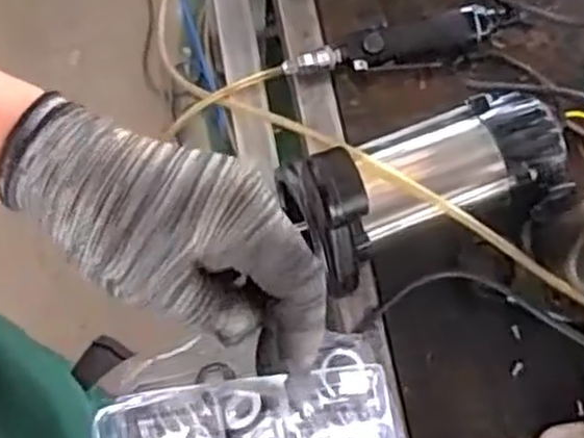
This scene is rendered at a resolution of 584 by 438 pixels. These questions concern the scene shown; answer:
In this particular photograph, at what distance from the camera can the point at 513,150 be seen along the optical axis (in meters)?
0.679

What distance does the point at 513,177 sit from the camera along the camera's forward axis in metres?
0.670

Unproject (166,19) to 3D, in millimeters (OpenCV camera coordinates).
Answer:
(-255, -404, 1532)

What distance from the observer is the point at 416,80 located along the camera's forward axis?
76.1 centimetres

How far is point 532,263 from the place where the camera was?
64.7cm

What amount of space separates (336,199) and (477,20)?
0.282m

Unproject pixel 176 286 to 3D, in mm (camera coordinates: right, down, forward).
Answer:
(-51, 29, 346)

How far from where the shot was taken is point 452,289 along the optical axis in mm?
715

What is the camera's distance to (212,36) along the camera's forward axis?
1.561 m

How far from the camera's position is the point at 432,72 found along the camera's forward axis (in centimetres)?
76.2

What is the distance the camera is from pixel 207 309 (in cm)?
36.2

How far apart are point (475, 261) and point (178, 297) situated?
41.9cm

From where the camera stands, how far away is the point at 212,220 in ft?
1.112

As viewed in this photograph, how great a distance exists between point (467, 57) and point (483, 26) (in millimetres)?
37

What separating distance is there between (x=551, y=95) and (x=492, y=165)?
3.64 inches

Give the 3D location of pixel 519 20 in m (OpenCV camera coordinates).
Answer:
(0.223, -0.196, 0.763)
